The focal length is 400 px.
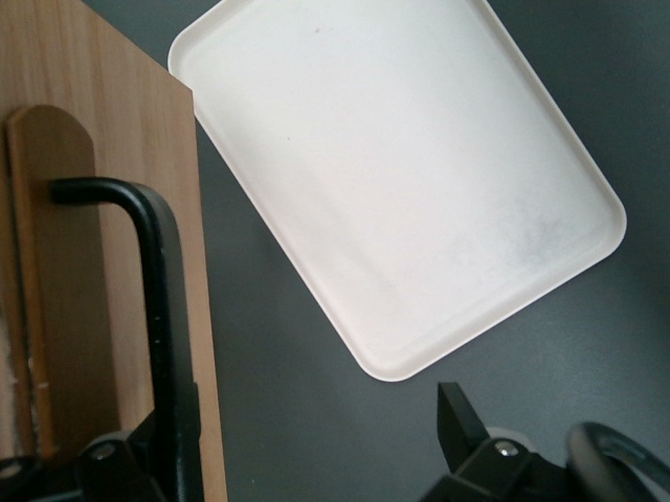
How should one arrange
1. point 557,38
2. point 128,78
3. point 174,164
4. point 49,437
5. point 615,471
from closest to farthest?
point 615,471
point 49,437
point 128,78
point 174,164
point 557,38

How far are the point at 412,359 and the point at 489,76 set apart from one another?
0.263 meters

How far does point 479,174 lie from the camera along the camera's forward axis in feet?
1.178

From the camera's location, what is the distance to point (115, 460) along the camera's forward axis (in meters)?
0.095

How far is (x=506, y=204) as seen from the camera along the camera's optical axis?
0.359 metres

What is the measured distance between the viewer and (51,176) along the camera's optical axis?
0.122 meters

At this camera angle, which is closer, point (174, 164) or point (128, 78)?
point (128, 78)

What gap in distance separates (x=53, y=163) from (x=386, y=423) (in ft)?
1.143

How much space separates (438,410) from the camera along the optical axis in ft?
0.454

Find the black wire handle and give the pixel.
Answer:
(158,303)

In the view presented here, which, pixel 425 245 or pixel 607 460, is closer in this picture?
pixel 607 460

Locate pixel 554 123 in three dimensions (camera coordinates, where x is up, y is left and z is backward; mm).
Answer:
(111, -187, -350)

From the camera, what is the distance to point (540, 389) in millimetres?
366

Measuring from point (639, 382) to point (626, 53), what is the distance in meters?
0.287

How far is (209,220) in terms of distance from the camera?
386 millimetres

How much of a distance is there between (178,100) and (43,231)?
131 millimetres

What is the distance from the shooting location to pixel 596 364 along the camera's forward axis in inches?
14.16

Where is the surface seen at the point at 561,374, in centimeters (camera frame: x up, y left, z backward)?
(-11.3, -20.1, -36.3)
